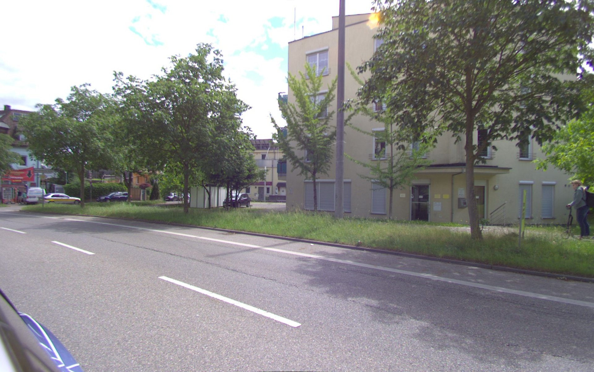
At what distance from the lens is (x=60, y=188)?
130 ft

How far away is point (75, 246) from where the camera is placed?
8073mm

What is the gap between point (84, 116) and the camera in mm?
23034

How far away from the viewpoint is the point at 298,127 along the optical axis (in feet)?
58.9

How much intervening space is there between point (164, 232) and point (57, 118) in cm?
1358

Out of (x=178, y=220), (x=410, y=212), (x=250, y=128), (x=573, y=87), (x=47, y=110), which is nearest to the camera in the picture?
(x=573, y=87)

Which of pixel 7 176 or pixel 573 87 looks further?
pixel 7 176

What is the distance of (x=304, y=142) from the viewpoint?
17.7 metres

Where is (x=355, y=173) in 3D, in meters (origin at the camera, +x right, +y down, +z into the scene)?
(4.04, -0.74, 19.72)

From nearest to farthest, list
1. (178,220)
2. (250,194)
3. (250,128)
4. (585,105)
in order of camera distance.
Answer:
1. (585,105)
2. (178,220)
3. (250,128)
4. (250,194)

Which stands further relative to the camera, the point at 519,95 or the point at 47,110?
the point at 47,110

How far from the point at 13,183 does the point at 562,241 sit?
174ft

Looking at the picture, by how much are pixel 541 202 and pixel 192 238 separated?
62.8 ft

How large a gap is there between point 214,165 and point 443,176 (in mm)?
12873

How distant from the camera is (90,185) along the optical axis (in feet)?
134

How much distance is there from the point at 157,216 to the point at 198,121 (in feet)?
17.3

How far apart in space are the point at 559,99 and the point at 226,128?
13.2 meters

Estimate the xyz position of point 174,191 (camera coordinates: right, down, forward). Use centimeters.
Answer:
(-1070, 61, 2804)

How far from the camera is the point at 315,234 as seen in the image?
9.99 m

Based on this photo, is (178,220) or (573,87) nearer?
(573,87)

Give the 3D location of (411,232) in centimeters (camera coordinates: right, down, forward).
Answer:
(360, 138, 930)

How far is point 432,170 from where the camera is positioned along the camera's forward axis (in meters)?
16.1

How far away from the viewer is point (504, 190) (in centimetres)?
1733
